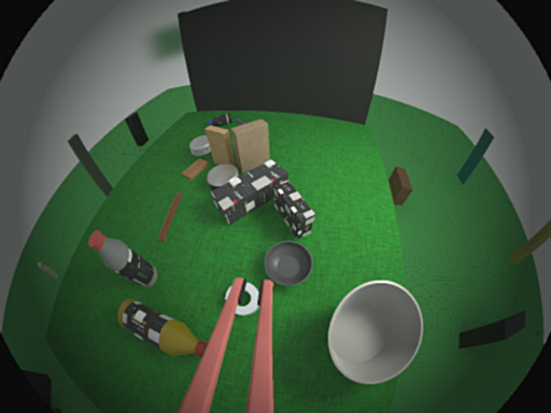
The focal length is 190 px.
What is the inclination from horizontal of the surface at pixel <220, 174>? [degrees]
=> 0°
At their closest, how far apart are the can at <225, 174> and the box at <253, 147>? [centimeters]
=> 1.7 cm
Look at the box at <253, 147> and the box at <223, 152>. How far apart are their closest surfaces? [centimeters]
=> 0.9 cm
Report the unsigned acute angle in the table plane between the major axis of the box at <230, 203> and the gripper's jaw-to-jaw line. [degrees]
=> 41°
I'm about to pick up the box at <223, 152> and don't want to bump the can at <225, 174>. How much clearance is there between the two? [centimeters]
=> 1.1 cm
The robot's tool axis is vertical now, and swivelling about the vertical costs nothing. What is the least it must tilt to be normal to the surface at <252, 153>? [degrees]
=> 90°
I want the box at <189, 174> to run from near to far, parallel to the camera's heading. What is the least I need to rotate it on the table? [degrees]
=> 32°
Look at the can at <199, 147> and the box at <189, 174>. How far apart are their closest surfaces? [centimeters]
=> 2.4 cm
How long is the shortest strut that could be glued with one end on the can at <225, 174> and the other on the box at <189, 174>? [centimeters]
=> 5.7 cm
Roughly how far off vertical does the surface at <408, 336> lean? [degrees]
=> 14°
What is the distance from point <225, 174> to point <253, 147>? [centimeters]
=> 10.2 cm
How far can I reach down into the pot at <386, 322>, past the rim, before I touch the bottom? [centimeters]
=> 8.1 cm
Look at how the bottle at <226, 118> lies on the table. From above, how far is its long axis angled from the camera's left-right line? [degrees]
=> 18°
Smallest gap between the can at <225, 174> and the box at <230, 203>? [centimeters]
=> 2.3 cm
